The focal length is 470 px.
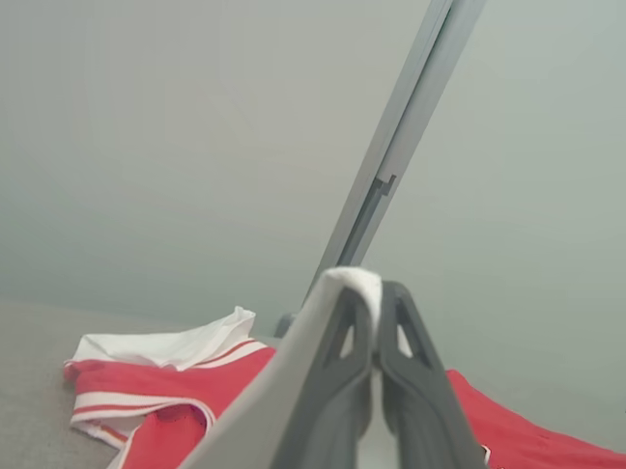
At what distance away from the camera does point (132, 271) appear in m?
0.674

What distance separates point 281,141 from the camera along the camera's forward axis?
643 millimetres

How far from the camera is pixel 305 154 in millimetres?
659

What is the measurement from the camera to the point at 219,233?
681 mm

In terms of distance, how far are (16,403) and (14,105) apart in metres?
0.399

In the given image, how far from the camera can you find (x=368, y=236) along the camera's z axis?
751 mm

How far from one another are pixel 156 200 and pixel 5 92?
0.620 feet

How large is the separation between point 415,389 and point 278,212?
621 mm

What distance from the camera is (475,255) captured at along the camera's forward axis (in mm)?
806

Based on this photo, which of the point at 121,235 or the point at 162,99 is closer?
the point at 162,99

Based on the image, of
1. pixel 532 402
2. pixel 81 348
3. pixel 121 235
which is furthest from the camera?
pixel 121 235

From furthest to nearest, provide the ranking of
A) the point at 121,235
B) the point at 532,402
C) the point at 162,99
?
the point at 121,235 → the point at 162,99 → the point at 532,402

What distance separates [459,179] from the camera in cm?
73.4

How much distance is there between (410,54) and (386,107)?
7.5cm

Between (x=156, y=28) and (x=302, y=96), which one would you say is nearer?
(x=156, y=28)

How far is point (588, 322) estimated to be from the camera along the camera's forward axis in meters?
0.941

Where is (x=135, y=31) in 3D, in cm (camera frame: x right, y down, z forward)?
(-18.9, -22.0, 55.2)

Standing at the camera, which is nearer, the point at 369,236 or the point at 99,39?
the point at 99,39

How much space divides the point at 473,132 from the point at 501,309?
0.367 meters

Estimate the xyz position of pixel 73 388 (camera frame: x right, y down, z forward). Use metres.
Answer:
(-0.140, 0.092, 0.295)

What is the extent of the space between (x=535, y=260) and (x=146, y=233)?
0.657m

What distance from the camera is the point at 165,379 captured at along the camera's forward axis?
32.0cm

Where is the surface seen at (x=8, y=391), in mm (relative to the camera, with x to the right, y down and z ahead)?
(-167, 87, 278)
